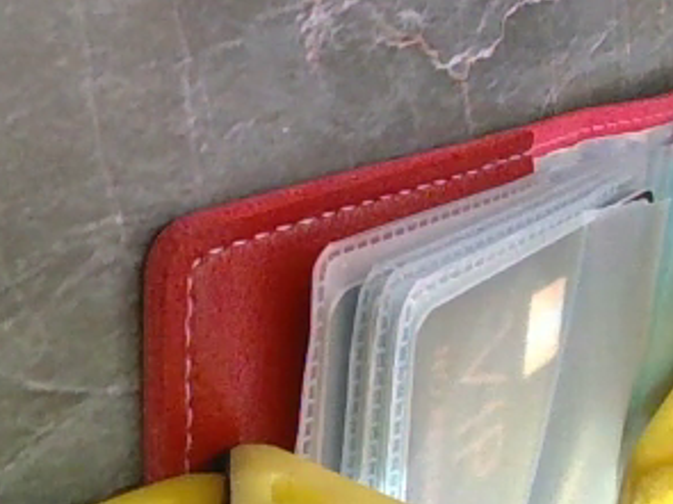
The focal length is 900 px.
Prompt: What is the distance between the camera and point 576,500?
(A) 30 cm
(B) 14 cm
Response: (B) 14 cm

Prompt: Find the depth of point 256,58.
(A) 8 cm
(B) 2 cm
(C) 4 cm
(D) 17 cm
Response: (A) 8 cm

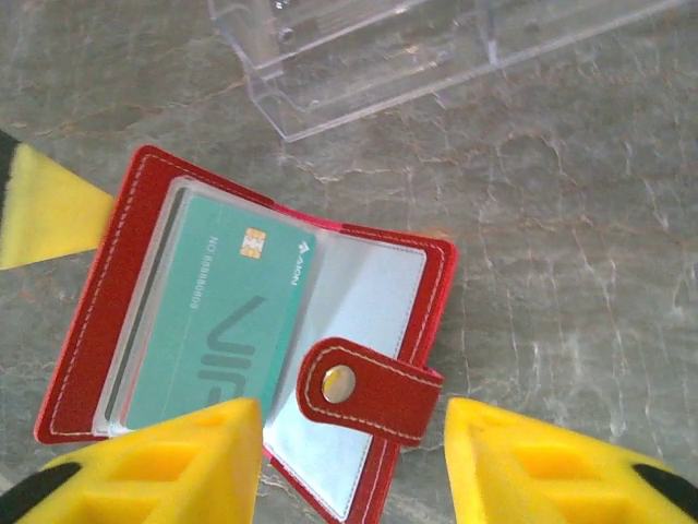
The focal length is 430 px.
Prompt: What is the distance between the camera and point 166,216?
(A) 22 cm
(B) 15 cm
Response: (B) 15 cm

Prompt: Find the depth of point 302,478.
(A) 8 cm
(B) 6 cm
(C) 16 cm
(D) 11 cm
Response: (C) 16 cm

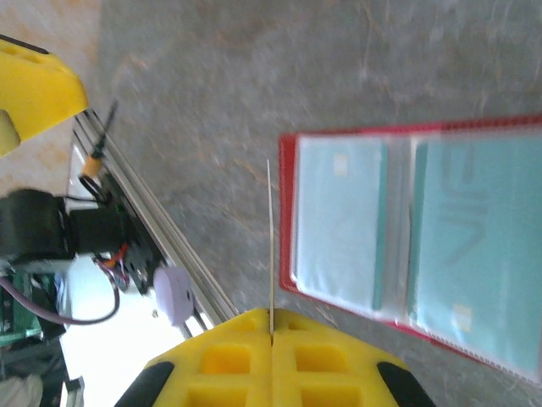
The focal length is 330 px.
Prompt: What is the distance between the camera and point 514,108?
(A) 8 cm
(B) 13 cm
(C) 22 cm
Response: (B) 13 cm

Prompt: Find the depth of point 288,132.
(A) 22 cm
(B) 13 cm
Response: (A) 22 cm

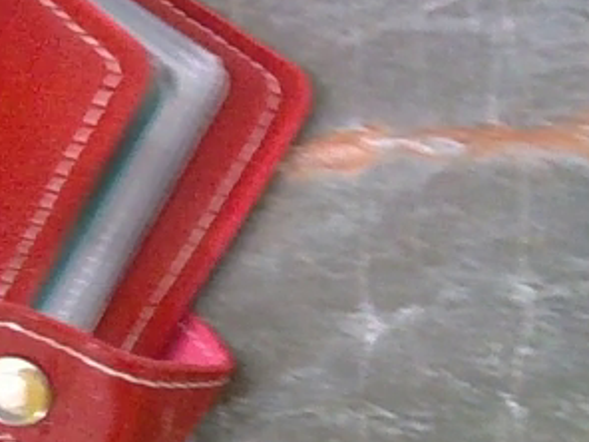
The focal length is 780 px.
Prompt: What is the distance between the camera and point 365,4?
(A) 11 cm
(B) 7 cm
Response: (A) 11 cm

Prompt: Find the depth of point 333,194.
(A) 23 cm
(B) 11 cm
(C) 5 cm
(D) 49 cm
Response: (B) 11 cm

